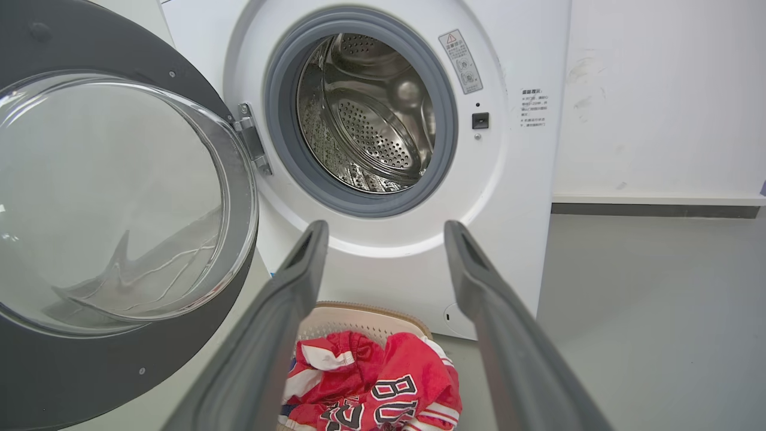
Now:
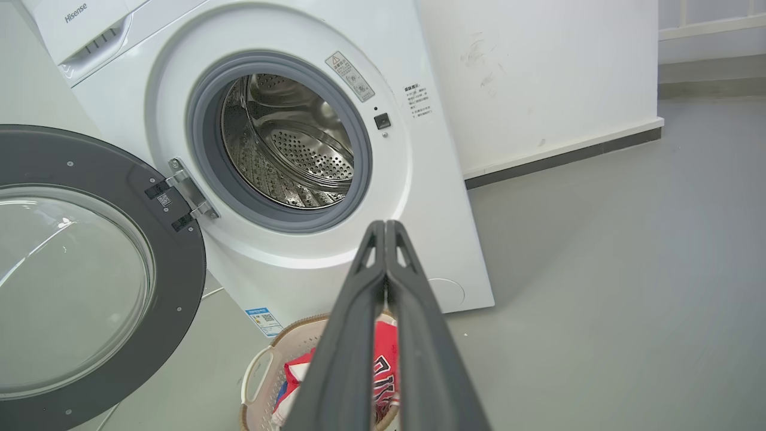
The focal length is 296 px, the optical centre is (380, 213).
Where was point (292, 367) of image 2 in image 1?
[304, 347]
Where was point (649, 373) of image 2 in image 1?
out of view
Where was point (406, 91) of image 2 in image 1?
[523, 94]
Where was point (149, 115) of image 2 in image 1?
[232, 52]
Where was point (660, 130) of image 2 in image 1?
[758, 210]
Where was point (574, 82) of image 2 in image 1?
[679, 131]
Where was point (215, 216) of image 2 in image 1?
[268, 173]
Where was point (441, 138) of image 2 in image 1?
[544, 158]
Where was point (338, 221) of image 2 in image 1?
[393, 213]
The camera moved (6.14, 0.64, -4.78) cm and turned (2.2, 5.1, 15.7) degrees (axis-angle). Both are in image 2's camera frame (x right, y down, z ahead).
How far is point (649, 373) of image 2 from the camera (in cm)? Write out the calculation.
In image 1: out of view, so can't triangulate
Estimated depth ≈ 46.4 cm
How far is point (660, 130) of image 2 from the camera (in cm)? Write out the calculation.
In image 1: (758, 210)
Lens distortion: too large to triangulate
Estimated depth ≈ 95.1 cm
